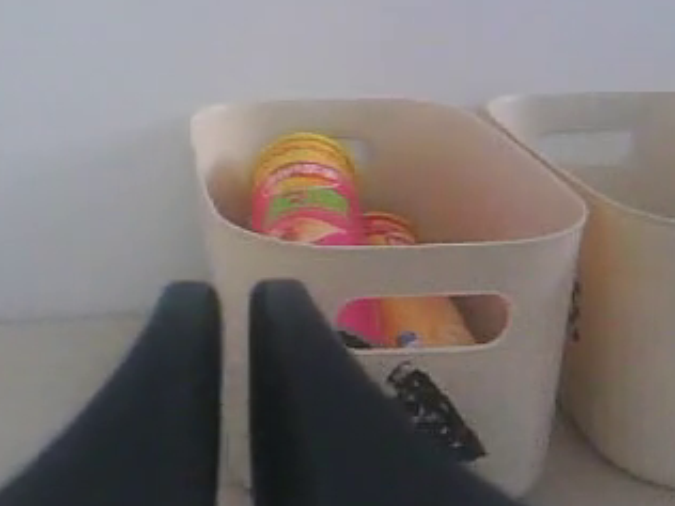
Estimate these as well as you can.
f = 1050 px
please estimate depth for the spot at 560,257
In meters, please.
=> roughly 0.472 meters
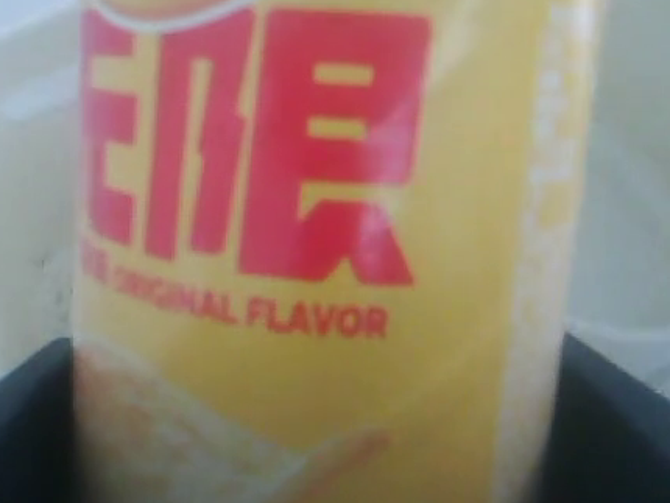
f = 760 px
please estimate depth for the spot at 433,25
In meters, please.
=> roughly 0.068 meters
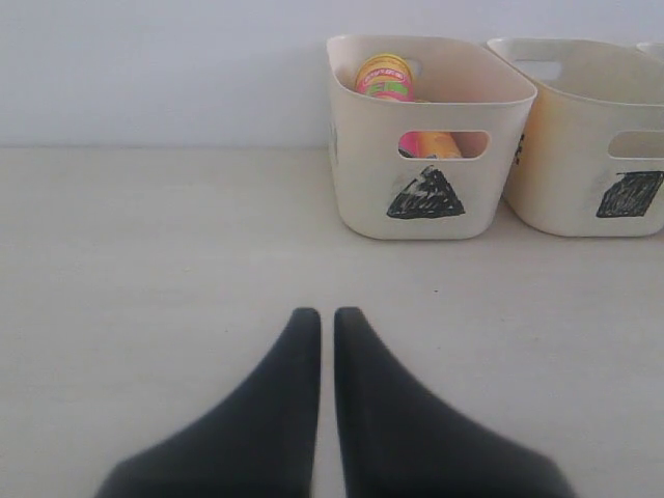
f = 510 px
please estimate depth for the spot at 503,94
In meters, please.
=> roughly 0.512 meters
